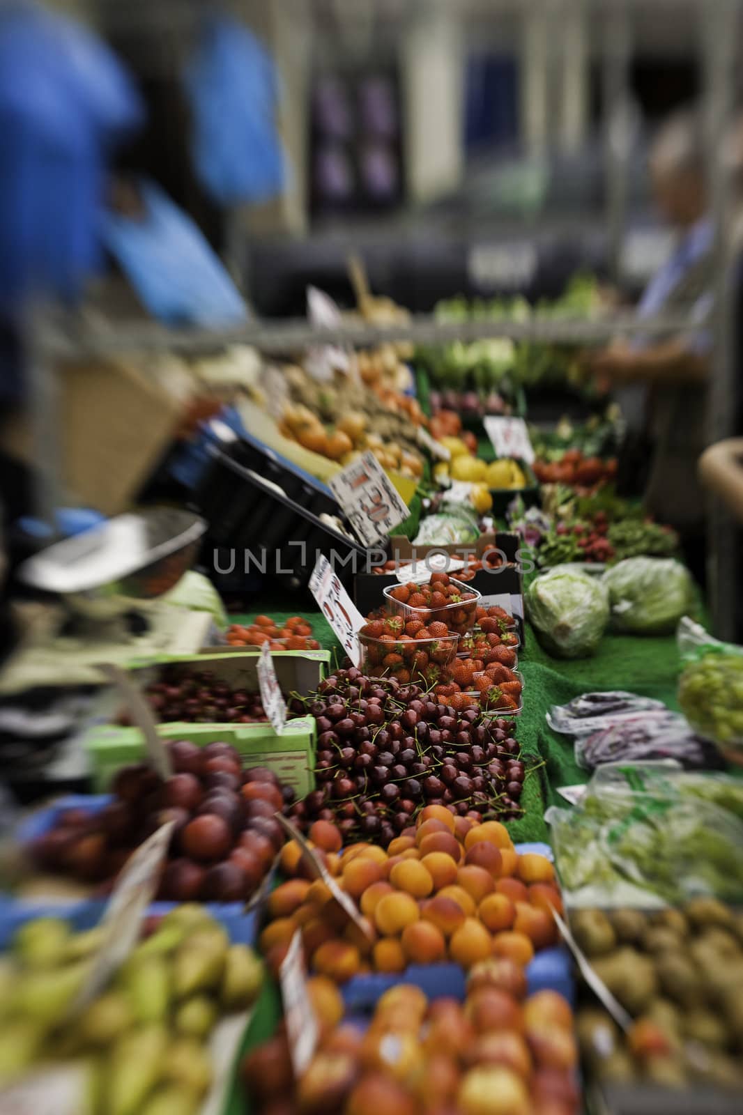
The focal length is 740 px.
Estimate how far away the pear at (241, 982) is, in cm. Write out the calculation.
Edge pixels: (247, 947), (234, 1011)
Real size ≈ 9.1 cm
Apparent size = √((247 - 234)² + (1011 - 947)²) = 65 px
Depth = focal length × real size / apparent size = 740 × 9.1 / 65 = 103.6 cm
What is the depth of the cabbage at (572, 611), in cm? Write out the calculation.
Edge pixels: (567, 565), (567, 658)
Real size ≈ 21.7 cm
Apparent size = 658 - 565 = 93 px
Depth = focal length × real size / apparent size = 740 × 21.7 / 93 = 172.7 cm
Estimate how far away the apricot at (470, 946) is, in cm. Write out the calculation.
Edge pixels: (468, 918), (468, 969)
Real size ≈ 7.6 cm
Apparent size = 969 - 918 = 51 px
Depth = focal length × real size / apparent size = 740 × 7.6 / 51 = 110.3 cm
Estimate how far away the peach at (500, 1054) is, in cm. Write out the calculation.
Edge pixels: (468, 1055), (531, 1071)
Real size ≈ 7.8 cm
Apparent size = √((531 - 468)² + (1071 - 1055)²) = 65 px
Depth = focal length × real size / apparent size = 740 × 7.8 / 65 = 88.8 cm
